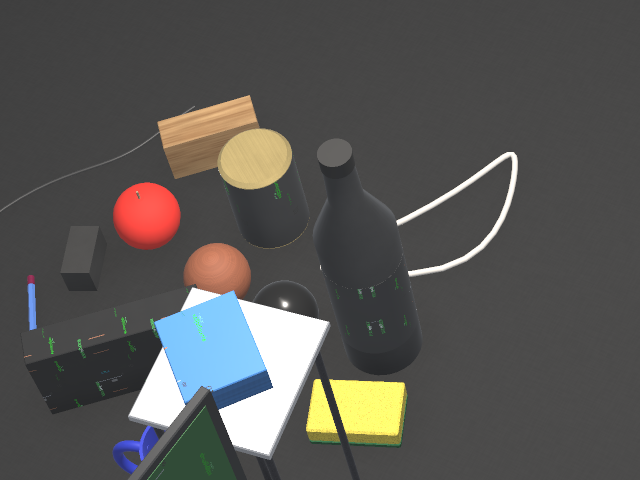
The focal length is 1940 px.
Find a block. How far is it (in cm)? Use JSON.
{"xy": [83, 258], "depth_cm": 194.9}
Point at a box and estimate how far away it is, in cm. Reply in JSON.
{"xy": [214, 351], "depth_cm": 150.0}
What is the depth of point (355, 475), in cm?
171.9
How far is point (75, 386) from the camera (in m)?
1.857
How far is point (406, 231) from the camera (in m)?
1.943
